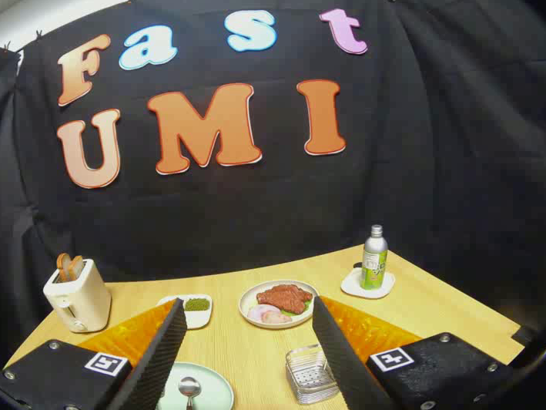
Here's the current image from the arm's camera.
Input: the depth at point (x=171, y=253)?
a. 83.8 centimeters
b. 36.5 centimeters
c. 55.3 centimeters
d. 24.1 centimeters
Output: a
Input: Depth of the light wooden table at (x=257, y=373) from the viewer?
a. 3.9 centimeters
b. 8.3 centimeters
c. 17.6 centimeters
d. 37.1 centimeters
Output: d
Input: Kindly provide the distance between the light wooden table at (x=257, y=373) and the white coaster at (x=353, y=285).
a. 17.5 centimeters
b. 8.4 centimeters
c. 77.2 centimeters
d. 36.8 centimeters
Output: d
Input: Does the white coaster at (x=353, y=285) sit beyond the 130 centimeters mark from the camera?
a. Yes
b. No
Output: b
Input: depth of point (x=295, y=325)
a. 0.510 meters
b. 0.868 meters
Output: a
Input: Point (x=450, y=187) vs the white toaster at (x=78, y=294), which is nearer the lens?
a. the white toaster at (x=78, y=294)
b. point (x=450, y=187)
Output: a
